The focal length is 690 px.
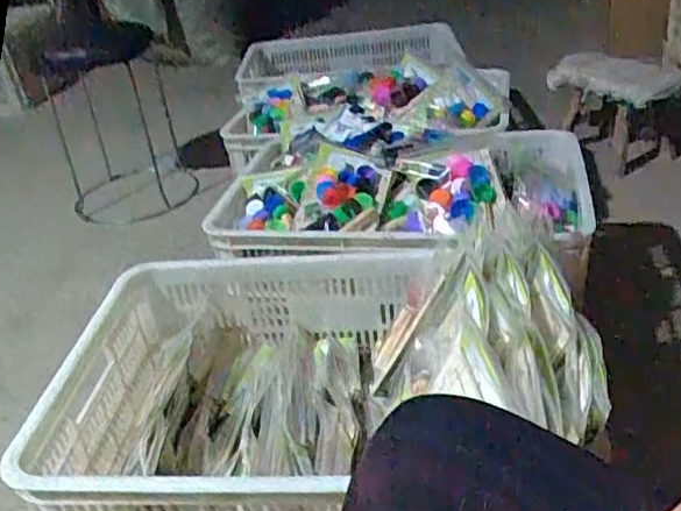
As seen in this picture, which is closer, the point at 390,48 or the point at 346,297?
the point at 346,297

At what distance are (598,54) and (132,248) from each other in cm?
131.0

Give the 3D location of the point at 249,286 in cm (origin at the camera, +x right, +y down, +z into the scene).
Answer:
(-13.3, 4.6, 101.7)

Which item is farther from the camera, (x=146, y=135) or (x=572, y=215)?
(x=146, y=135)

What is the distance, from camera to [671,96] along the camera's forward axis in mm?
1640

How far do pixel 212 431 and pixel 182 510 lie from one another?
0.583 ft

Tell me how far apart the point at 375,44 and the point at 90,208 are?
0.928 m

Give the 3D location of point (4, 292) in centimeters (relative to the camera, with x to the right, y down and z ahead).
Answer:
(-69.2, 7.7, 143.0)

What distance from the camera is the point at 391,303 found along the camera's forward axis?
38.42 inches

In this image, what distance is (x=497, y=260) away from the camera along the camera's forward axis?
2.540 ft

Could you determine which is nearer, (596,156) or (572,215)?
(572,215)

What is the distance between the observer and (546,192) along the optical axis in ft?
3.460

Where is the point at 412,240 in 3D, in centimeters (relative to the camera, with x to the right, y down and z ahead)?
(10.5, -2.2, 100.0)

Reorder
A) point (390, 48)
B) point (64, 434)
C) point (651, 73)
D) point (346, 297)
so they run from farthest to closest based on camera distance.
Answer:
point (390, 48), point (651, 73), point (346, 297), point (64, 434)

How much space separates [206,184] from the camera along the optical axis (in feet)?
6.097

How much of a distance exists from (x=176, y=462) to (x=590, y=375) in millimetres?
473

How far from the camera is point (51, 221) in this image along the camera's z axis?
1.707m

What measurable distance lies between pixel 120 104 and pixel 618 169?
128.3 centimetres

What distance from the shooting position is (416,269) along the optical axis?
0.929m

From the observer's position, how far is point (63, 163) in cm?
169.2

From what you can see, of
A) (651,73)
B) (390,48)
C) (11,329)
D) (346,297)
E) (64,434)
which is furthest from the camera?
(390,48)

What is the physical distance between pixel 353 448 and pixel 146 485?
263 millimetres

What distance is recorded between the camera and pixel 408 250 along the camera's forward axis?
96.5 centimetres
